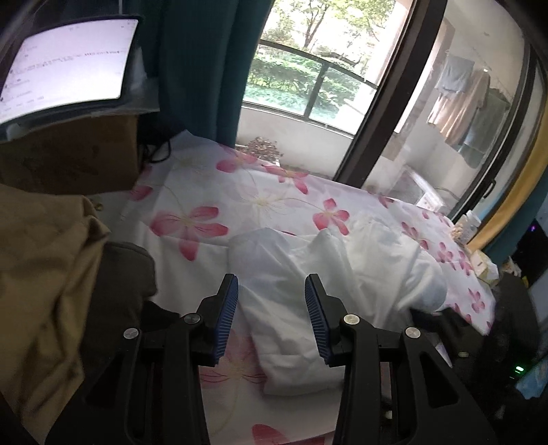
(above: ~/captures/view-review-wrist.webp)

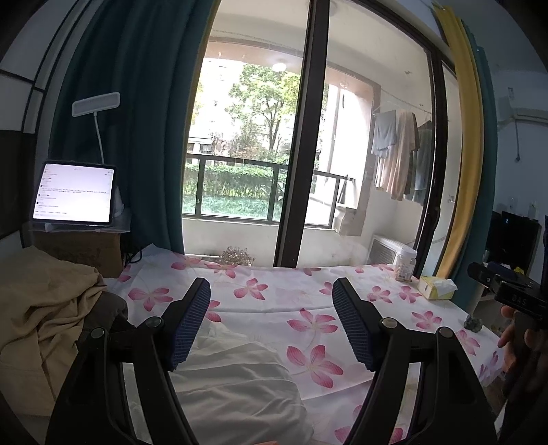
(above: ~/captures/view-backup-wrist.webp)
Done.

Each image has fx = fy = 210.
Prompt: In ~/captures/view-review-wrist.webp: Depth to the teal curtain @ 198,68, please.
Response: Around 0.257 meters.

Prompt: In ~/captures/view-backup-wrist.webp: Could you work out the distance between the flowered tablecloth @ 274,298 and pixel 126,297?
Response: The distance is about 0.346 meters.

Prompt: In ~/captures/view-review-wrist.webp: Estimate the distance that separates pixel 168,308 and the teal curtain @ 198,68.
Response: I get 0.340 meters.

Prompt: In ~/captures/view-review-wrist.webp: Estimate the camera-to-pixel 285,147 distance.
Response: 1.838 meters from the camera.

